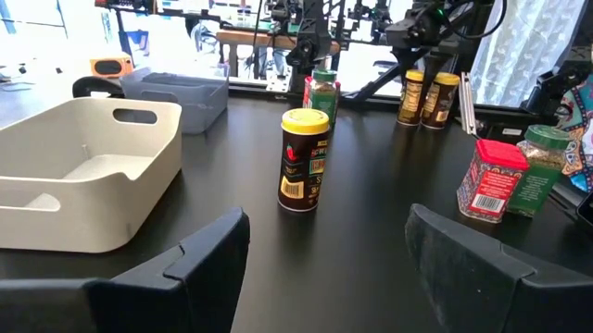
Operator: Taking the spot at <224, 290> as the reference, how far behind it is the spot at <151, 92> in depth, in centimeters? Just the number.
Robot: 41.0
Operator: Which is the more distant of the spot at <35, 73> and the spot at <303, 141>?
Robot: spot at <35, 73>
Operator: Which is at less depth: the spot at <115, 166> or the spot at <358, 319>?
Robot: spot at <358, 319>
Operator: Estimate depth: the spot at <276, 269>. (Unit: centimeters) Just the number.
Robot: 29.7
